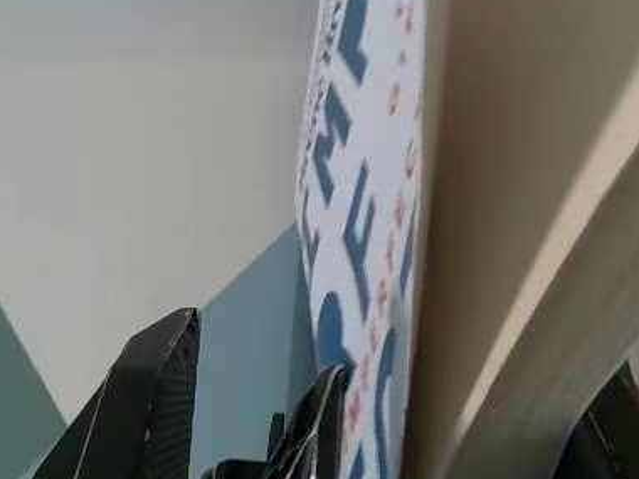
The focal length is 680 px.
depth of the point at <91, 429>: 0.08 m.
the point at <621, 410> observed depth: 0.08 m.
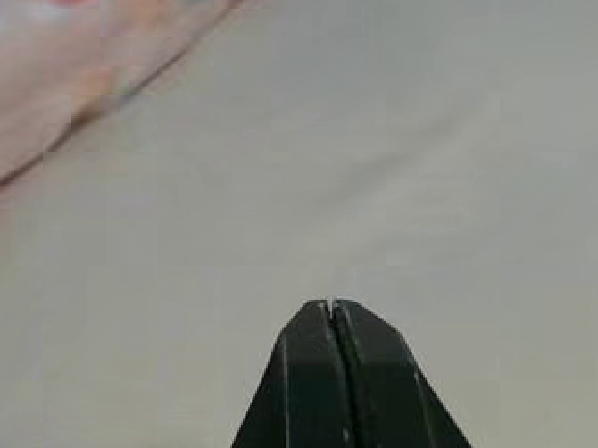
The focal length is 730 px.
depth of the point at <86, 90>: 0.56 m.
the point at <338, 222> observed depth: 0.50 m.
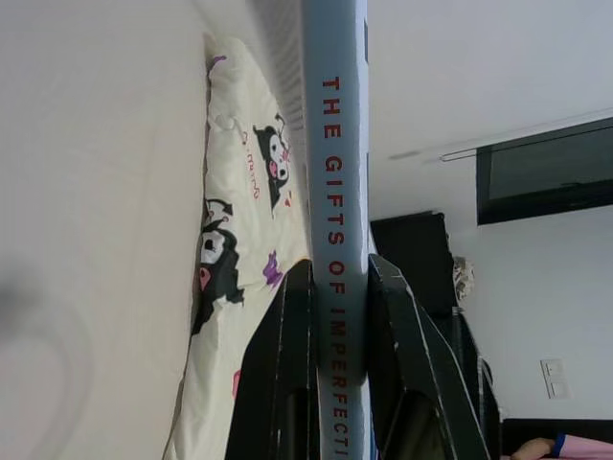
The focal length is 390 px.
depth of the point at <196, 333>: 0.57 m.
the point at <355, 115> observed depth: 0.08 m.
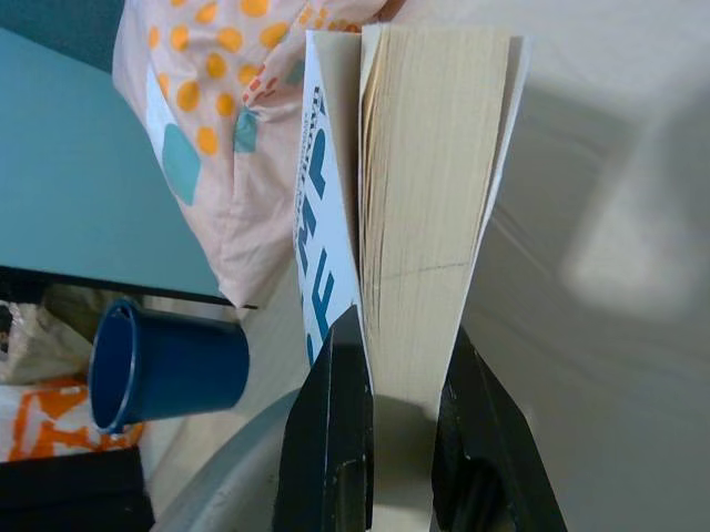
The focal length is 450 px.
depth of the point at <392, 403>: 0.07 m.
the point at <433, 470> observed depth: 0.08 m.
